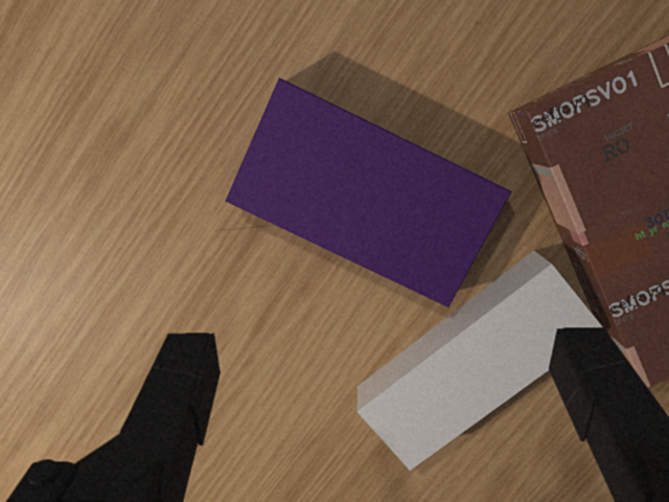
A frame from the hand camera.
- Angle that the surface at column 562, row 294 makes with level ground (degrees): 0 degrees
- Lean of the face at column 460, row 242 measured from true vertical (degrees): 90 degrees
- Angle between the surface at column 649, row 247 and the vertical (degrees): 90 degrees
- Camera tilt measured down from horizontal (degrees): 78 degrees
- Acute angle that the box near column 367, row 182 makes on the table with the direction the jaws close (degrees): 26 degrees
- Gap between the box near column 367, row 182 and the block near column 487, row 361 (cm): 1.2 cm
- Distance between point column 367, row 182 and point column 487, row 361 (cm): 10.6 cm
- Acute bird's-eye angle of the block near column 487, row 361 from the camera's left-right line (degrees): 40 degrees
